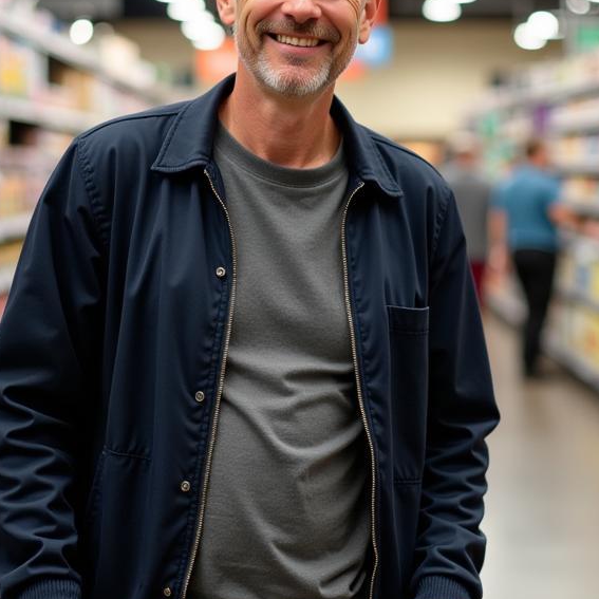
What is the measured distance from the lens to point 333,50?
5.82 feet

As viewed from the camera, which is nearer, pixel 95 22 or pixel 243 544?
pixel 243 544

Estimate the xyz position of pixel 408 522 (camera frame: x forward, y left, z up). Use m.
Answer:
(1.87, -0.16, -0.33)

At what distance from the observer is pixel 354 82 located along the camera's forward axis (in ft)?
82.7

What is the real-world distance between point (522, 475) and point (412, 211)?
5.53 m

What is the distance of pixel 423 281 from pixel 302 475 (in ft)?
1.19

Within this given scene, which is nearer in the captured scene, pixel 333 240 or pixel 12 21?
pixel 333 240

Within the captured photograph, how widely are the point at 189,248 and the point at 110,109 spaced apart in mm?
9136

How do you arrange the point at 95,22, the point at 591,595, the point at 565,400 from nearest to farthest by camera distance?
the point at 591,595, the point at 565,400, the point at 95,22

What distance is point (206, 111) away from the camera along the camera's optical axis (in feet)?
6.05

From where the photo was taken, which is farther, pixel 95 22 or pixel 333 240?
pixel 95 22

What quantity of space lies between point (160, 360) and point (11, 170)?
596 cm

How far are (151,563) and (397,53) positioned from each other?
943 inches

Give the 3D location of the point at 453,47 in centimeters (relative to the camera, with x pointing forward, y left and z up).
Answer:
(2510, -303, 497)

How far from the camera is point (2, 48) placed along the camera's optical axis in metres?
6.77

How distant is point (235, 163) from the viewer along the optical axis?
1.84m

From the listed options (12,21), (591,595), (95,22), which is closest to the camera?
(591,595)

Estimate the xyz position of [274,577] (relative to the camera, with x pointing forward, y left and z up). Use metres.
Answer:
(1.74, 0.03, -0.38)

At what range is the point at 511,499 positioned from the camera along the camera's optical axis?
263 inches

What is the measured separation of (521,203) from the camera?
10344 mm

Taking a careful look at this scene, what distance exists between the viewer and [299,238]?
5.93 feet

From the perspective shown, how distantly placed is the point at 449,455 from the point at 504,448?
6.10 metres

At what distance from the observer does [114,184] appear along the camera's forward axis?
5.85 feet
